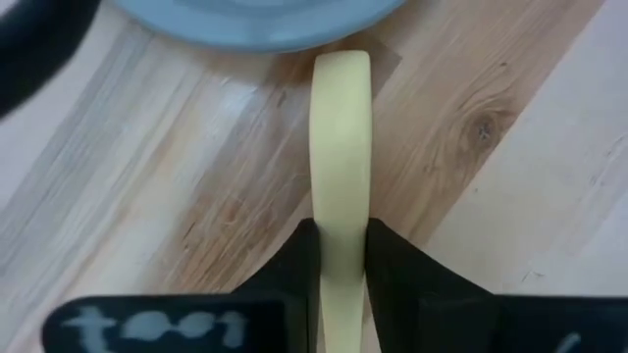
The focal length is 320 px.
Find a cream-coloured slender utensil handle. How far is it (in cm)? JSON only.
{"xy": [340, 122], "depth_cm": 9.1}
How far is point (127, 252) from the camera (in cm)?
11.3
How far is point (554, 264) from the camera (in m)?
0.111
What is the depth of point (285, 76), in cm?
11.1
